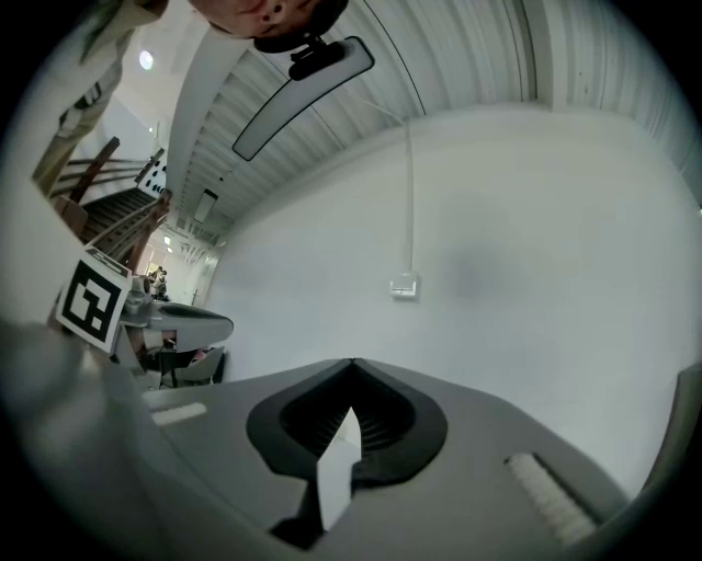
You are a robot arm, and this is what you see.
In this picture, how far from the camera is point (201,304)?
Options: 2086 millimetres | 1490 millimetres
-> 2086 millimetres
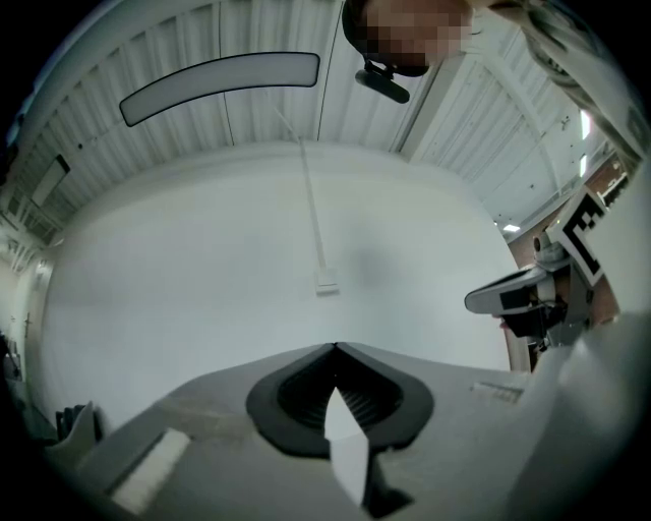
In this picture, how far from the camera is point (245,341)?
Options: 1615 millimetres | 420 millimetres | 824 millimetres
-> 420 millimetres
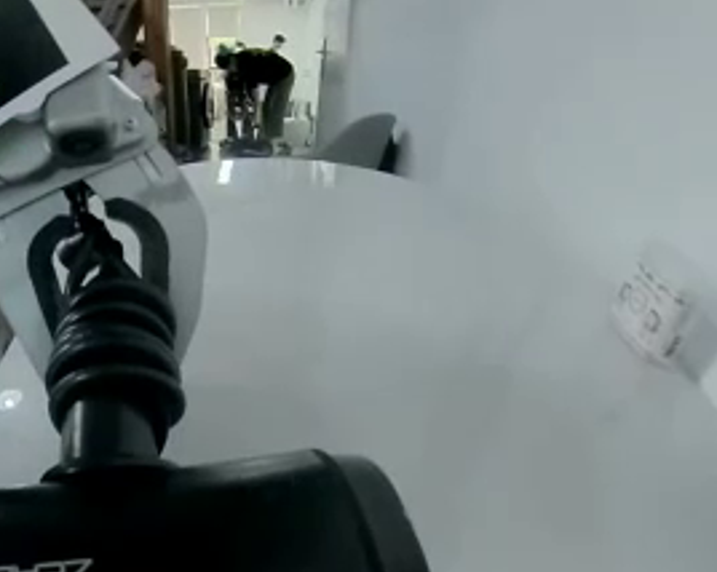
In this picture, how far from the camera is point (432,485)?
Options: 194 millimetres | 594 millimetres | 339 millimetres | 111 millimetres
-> 194 millimetres
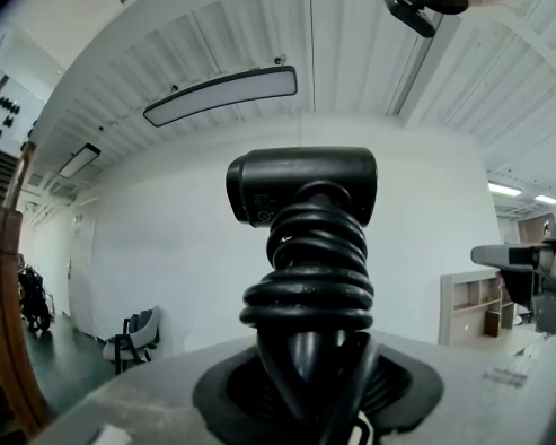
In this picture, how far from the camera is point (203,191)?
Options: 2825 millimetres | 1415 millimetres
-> 1415 millimetres
